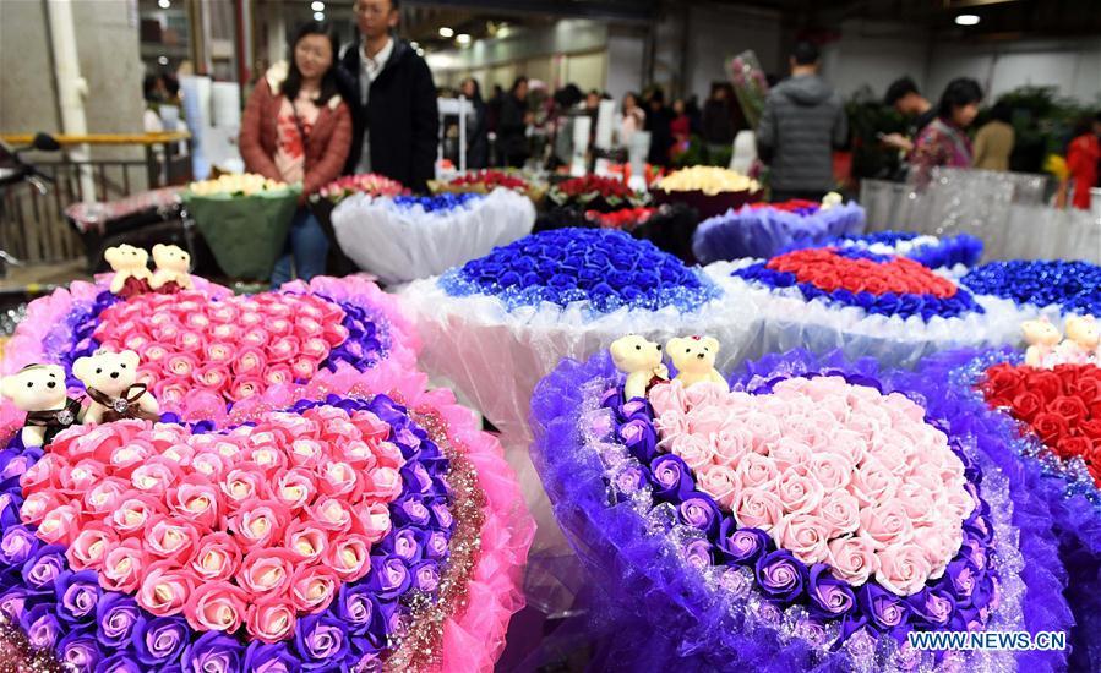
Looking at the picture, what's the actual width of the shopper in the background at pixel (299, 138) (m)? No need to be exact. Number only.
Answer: 0.40
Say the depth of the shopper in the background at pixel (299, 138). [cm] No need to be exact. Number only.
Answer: 363
